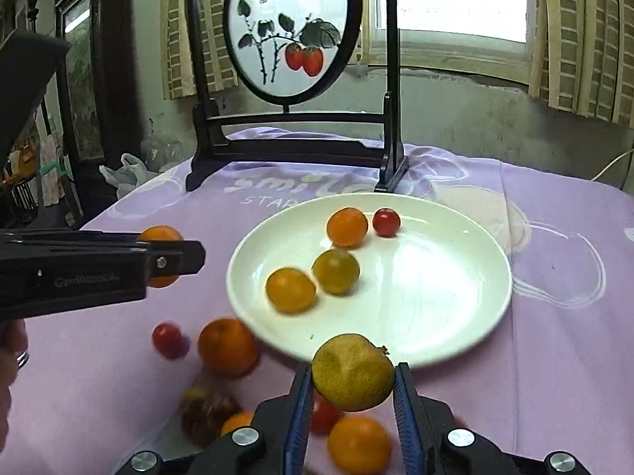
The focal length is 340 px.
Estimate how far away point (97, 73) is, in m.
0.958
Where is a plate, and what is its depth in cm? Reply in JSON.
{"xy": [434, 287], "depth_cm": 31.0}
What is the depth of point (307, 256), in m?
0.355
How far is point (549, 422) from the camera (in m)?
0.200
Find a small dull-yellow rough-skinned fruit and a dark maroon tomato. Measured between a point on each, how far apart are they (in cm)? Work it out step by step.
Small dull-yellow rough-skinned fruit: at (353, 373), depth ~ 10.8 cm
Dark maroon tomato: at (168, 340), depth ~ 25.0 cm
Offset across the image ~ 15.3 cm
Depth offset = 25.0 - 10.8 = 14.2 cm
Total distance = sqrt(offset across the image**2 + depth offset**2) = sqrt(15.3**2 + 14.2**2) = 20.9 cm
